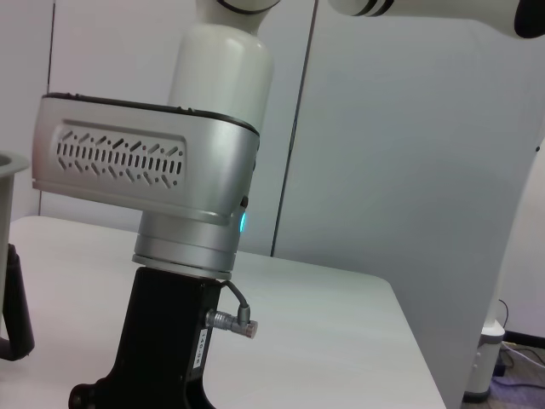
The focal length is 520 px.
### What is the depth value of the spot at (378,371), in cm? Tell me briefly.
52 centimetres.

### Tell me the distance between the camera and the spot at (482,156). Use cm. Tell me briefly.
80 centimetres.

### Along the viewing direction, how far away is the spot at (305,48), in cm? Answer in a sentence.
The depth is 79 centimetres.

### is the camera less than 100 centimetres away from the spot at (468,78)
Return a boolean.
true

